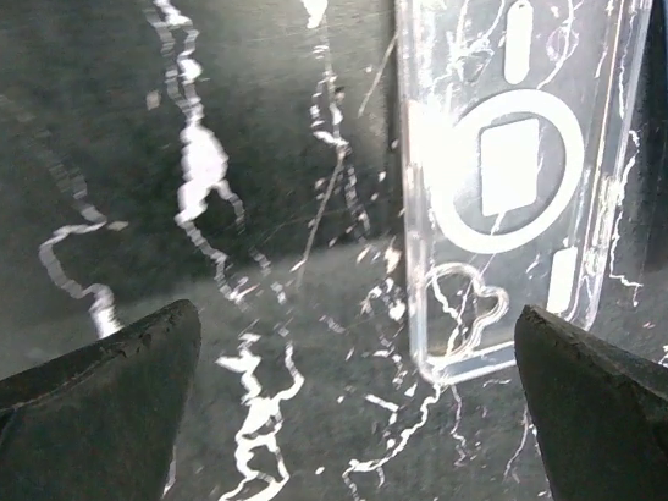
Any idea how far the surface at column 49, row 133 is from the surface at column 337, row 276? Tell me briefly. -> Roughly 9 cm.
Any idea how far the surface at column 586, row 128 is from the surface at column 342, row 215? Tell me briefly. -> Roughly 9 cm.
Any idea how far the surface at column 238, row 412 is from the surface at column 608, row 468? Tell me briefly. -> Roughly 13 cm.
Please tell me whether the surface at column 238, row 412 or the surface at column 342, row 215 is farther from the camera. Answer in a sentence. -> That would be the surface at column 238, row 412.
